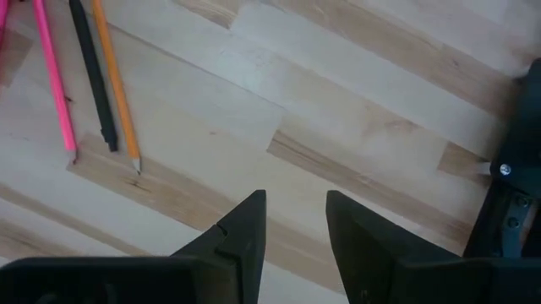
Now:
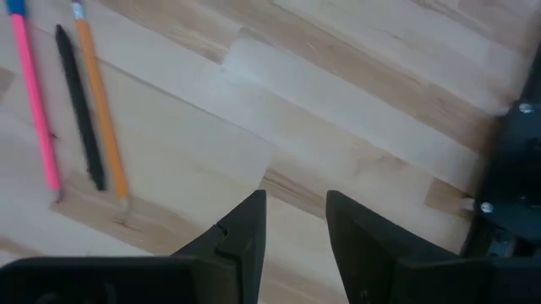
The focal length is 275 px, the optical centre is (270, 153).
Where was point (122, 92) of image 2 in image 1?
[133, 57]
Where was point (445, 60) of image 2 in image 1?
[460, 20]
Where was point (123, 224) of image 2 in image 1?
[135, 184]
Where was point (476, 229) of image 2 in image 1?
[494, 193]
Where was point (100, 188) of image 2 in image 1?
[113, 150]
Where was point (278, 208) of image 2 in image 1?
[286, 171]
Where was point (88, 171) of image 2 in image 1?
[101, 132]
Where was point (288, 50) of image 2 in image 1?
[296, 13]
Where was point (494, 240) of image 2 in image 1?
[512, 203]
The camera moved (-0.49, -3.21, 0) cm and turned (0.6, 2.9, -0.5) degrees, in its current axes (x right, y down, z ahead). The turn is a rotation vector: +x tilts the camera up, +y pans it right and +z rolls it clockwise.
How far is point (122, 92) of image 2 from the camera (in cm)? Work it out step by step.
Match in image 1: (133, 57)
Lens distortion: small
With the camera's turn undone = (133, 57) rotated by (-0.6, -2.9, 0.5) degrees = (117, 56)
Shift in y = 56 - 92 = -36 px
Pixels from centre = 56 - 153 = -97 px
Depth = (focal length · move down - pixels from centre · move ahead) / shift = (275 · (-3.21) - (-97) · 0) / (-36) = (-882.75 - 0) / (-36) = -882.75 / (-36) = 24.5 cm
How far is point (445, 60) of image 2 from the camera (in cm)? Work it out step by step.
Match in image 1: (460, 20)
Lens distortion: small
With the camera's turn undone = (460, 20) rotated by (-0.6, -2.9, 0.5) degrees = (440, 29)
Shift in y = 29 - 60 = -31 px
Pixels from centre = 29 - 153 = -124 px
Depth = (focal length · move down - pixels from centre · move ahead) / shift = (275 · (-3.21) - (-124) · 0) / (-31) = (-882.75 - 0) / (-31) = -882.75 / (-31) = 28.5 cm
